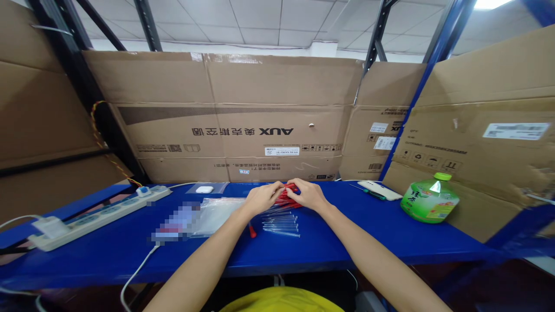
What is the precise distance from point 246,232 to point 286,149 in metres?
0.391

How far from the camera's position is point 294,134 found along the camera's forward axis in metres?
0.552

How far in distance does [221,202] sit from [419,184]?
660 millimetres

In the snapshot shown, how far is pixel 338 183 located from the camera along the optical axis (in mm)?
675

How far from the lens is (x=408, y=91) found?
52.5 centimetres

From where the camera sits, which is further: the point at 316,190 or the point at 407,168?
the point at 407,168

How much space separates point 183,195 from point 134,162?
0.302 m

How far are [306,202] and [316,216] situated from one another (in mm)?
95

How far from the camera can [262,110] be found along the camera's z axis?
0.505 metres

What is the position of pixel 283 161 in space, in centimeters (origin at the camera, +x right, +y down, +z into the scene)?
(1.0, 2.1, 61.6)

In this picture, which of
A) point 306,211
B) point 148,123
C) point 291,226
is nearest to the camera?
point 291,226

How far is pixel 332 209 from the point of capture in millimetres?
389

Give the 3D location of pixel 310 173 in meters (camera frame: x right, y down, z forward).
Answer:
(0.136, 0.101, 0.659)

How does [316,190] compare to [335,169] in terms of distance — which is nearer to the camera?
[316,190]

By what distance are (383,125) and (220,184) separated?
0.785 meters

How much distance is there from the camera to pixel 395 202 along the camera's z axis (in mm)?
529

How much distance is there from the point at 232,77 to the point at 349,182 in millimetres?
738

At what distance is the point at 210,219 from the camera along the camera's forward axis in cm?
40.5

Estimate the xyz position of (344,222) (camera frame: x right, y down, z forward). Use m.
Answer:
(0.157, 0.214, 0.343)

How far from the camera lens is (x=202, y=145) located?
0.561 metres

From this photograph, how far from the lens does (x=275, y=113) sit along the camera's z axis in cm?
51.3

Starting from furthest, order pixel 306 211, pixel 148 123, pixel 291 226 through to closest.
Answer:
pixel 148 123
pixel 306 211
pixel 291 226

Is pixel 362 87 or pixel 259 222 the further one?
pixel 362 87
